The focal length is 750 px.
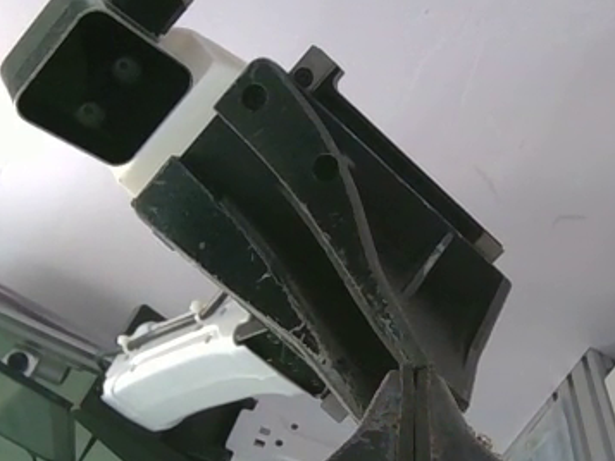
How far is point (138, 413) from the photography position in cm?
51.9

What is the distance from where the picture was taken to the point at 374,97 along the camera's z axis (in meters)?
0.75

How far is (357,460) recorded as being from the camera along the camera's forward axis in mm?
95

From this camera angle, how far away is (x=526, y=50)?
0.70m

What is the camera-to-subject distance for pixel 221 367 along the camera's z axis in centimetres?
43.4

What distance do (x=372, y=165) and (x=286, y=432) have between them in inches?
14.58

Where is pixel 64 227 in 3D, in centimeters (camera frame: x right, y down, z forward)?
(-26.2, 0.0, 87.0)

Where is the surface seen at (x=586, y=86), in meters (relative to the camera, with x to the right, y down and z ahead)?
(0.271, -0.140, 0.703)

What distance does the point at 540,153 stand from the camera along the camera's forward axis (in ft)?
2.42

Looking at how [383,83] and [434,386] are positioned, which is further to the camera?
[383,83]

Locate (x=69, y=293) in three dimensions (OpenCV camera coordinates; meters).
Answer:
(-0.270, 0.075, 0.906)

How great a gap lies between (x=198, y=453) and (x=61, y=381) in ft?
1.23

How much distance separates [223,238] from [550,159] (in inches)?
23.15

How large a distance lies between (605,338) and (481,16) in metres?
0.38

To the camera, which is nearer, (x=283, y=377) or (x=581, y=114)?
(x=283, y=377)

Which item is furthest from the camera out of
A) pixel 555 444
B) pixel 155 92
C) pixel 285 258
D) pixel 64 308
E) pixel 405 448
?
pixel 64 308

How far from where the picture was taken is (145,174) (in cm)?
25.6

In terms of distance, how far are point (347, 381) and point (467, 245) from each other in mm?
69

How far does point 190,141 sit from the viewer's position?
0.820ft

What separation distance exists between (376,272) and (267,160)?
5.5 cm

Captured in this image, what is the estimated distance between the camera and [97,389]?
54.1cm

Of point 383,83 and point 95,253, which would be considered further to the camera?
point 95,253

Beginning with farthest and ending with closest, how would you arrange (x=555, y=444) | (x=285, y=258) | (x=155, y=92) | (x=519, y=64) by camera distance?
(x=555, y=444) → (x=519, y=64) → (x=155, y=92) → (x=285, y=258)
